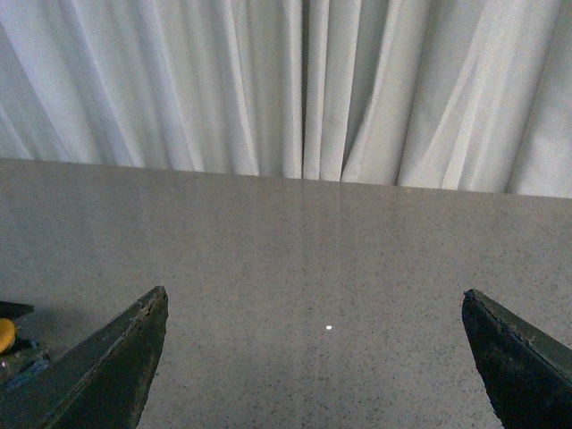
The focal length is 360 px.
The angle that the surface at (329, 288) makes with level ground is 0 degrees.
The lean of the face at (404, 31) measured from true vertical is 6 degrees.
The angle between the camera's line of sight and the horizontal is 32 degrees.
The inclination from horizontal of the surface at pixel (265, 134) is 87 degrees.
